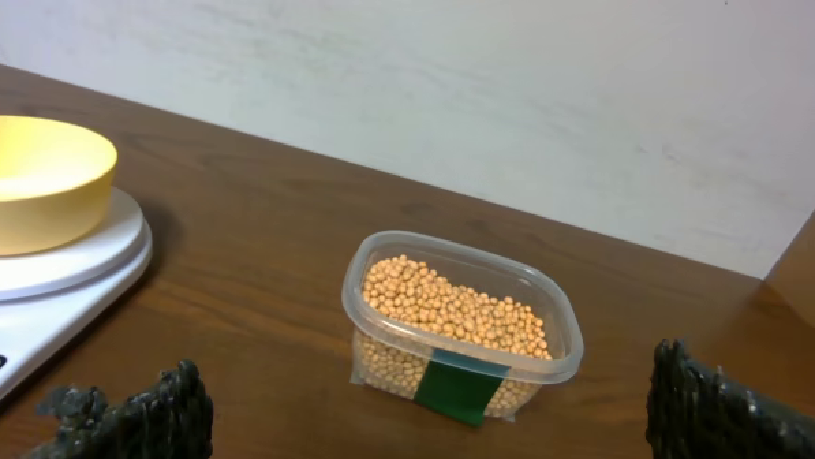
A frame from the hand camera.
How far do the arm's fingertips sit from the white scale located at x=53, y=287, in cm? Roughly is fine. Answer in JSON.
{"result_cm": 27}
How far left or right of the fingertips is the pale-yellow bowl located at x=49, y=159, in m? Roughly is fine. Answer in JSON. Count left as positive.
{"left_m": 0.27}
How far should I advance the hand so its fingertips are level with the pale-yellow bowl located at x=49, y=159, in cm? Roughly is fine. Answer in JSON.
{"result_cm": 24}
